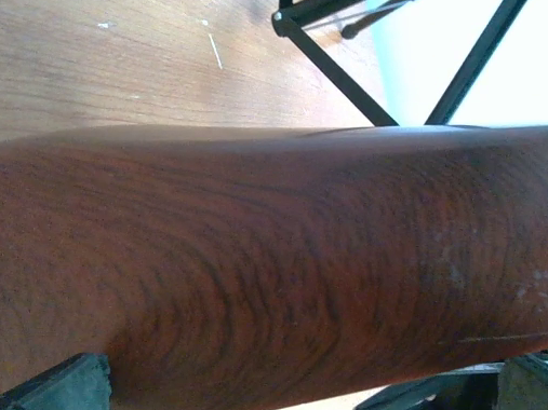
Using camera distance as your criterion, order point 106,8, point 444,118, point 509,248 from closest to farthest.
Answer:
1. point 509,248
2. point 106,8
3. point 444,118

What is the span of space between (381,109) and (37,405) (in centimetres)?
24.8

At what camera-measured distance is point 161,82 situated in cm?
24.1

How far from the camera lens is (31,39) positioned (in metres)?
0.18

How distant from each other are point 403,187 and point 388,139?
0.02 metres

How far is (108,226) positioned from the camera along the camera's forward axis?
97mm

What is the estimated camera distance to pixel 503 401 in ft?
0.28

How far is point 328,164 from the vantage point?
0.326 feet

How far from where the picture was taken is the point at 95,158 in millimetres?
106

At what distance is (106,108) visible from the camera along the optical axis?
0.20 meters

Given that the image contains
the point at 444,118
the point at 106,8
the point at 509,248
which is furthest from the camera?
the point at 444,118

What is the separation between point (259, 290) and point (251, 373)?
0.02 meters

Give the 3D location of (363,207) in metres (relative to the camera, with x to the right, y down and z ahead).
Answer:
(0.020, 0.001, 0.093)

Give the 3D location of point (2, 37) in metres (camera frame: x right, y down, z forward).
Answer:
(-0.104, -0.064, 0.169)

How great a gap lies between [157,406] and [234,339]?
2.4 cm

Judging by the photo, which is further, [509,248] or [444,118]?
[444,118]

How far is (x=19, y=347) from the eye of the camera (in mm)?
94

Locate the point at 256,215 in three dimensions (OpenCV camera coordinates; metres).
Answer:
(-0.004, 0.002, 0.094)

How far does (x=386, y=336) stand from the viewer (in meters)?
0.09

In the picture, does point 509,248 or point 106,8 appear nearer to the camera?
point 509,248

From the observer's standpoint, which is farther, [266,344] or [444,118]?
[444,118]

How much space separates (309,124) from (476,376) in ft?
0.90

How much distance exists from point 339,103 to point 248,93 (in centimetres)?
20.8
